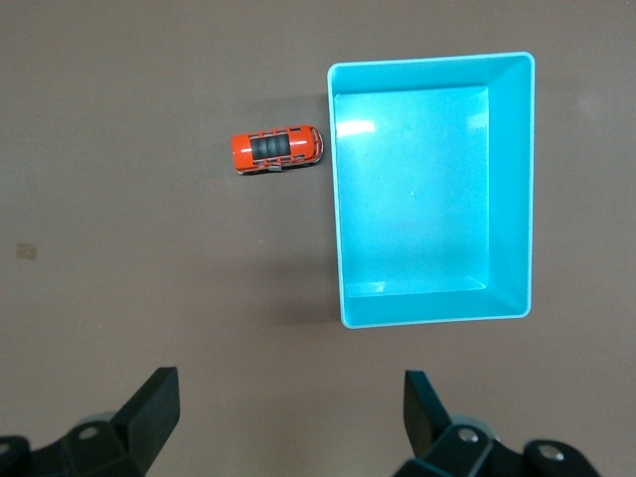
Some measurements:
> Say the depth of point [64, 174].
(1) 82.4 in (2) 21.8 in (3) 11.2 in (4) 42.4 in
2
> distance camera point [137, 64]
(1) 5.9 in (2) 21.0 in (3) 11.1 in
2
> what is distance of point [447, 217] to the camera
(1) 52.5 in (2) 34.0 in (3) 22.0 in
3
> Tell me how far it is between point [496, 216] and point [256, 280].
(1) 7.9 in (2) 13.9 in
2
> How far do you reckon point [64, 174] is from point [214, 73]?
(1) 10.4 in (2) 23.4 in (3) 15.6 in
1
